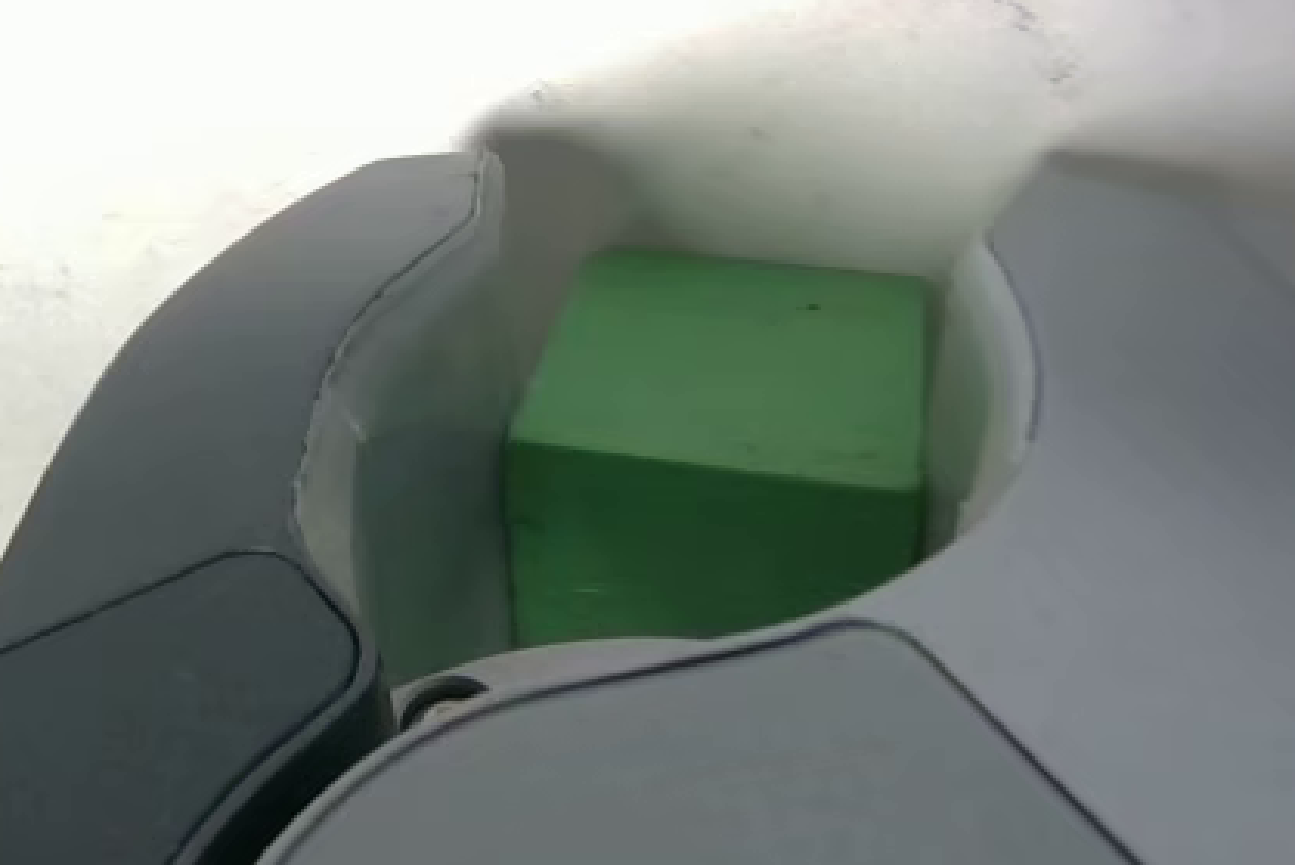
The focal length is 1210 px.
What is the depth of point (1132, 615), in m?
0.061
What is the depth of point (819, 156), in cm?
13.7
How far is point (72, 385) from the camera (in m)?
0.195
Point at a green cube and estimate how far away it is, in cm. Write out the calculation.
Pixel: (717, 448)
Endpoints: (509, 448), (921, 448)
Span in the image = 921 − 509 = 412 px
Physical span ≈ 3.8 cm
Depth = focal length × physical span ÷ span in the image = 1210 × 3.8 ÷ 412 = 11.2 cm
